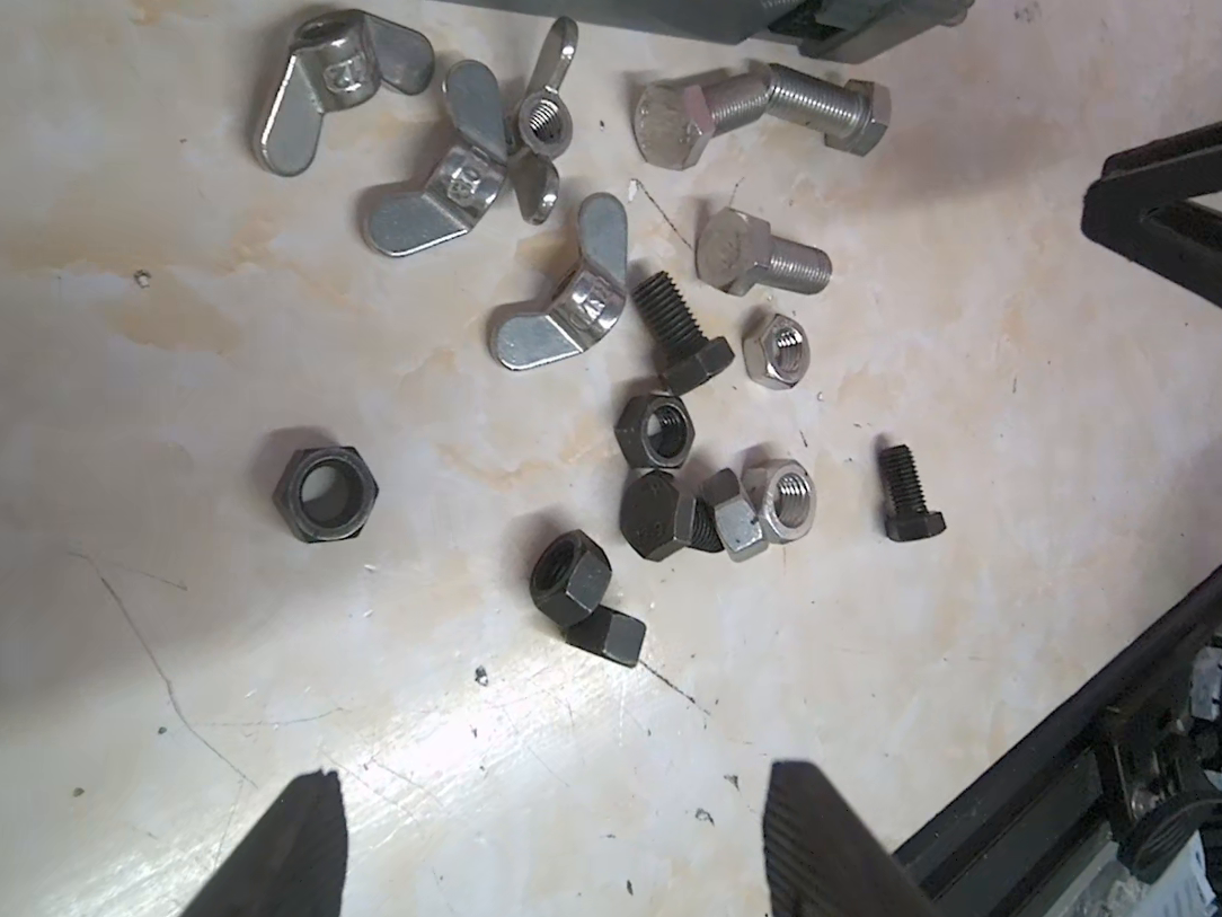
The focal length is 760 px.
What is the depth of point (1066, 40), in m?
0.389
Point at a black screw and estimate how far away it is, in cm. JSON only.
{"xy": [699, 355], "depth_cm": 21.9}
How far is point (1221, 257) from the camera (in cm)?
20.1
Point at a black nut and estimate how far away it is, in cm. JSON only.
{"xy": [324, 492], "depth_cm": 17.9}
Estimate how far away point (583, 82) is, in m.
0.231
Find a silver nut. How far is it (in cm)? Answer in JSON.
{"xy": [775, 346], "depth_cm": 26.2}
